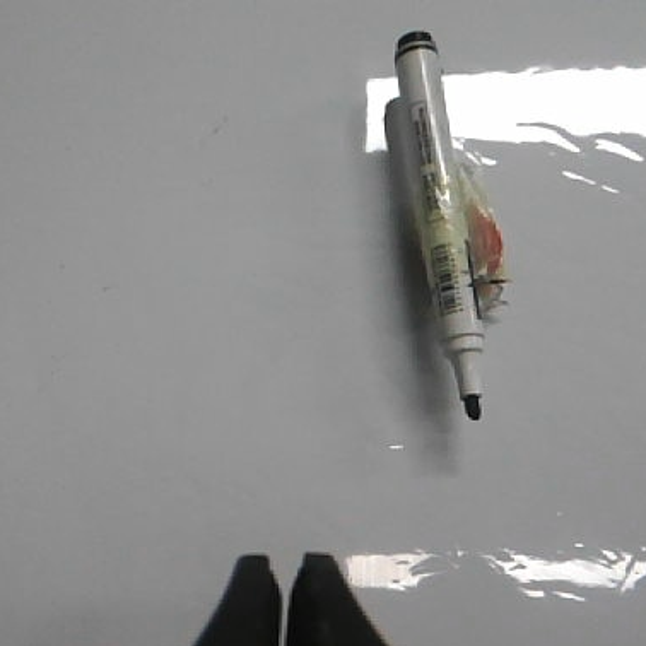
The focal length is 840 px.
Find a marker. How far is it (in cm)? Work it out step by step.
Pixel: (417, 129)
Endpoints: (402, 37), (471, 417)
Apparent span = √((471 - 402)² + (417 - 37)²) = 386 px
Physical span ≈ 13.5 cm
Depth = focal length × physical span / apparent span = 840 × 13.5 / 386 = 29.4 cm
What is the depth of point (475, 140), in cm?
30.7
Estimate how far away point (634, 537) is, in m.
0.269
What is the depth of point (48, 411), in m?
0.281
